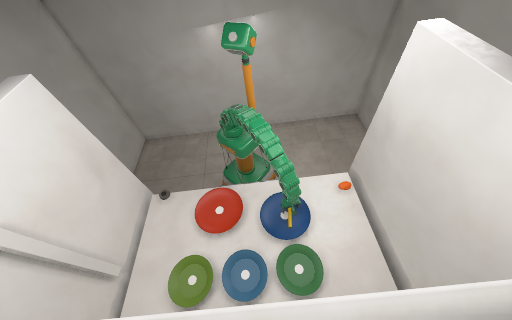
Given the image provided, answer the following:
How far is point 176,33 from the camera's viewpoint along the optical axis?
1.93 m

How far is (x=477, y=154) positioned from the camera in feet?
2.08

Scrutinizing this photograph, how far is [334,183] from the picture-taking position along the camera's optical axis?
144.3 cm

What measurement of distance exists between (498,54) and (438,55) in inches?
5.84

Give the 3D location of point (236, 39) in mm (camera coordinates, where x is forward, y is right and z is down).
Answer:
(999, -95, -586)

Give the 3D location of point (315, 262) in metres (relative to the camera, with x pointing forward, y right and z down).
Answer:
(1.138, 0.330, 0.568)

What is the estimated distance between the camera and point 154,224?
1385 millimetres

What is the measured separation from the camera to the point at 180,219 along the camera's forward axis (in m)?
1.39

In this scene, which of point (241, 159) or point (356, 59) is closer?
point (241, 159)

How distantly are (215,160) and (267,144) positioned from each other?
1.66 m

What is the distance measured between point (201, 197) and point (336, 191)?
0.94m

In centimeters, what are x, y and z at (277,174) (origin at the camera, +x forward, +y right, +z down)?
(106.3, 11.1, 7.5)

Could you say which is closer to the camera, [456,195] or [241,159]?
[456,195]

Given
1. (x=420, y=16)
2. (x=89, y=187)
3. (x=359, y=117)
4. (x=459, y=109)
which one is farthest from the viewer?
(x=359, y=117)

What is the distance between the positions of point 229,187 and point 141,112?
184.5 centimetres

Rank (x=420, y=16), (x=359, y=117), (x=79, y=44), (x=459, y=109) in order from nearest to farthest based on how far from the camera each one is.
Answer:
(x=459, y=109), (x=420, y=16), (x=79, y=44), (x=359, y=117)

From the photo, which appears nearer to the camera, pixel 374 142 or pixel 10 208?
pixel 10 208

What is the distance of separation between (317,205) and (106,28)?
2357mm

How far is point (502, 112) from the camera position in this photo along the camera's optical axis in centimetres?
55.7

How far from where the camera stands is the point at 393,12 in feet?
6.33

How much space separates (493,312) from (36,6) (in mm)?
2935

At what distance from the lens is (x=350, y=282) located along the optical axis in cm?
108.0

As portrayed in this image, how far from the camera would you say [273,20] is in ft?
6.26
